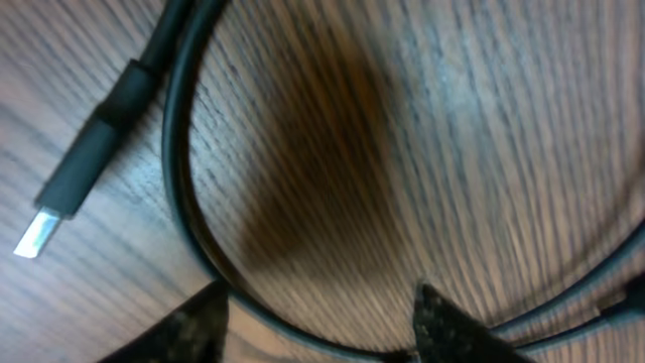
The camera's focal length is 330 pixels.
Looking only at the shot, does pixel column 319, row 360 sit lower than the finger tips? Yes.
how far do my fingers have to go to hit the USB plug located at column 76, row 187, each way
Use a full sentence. The USB plug is 0.062 m to the left, 0.035 m up and 0.002 m forward.
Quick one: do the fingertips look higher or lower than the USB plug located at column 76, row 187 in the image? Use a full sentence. In the image, the fingertips appear lower than the USB plug located at column 76, row 187.
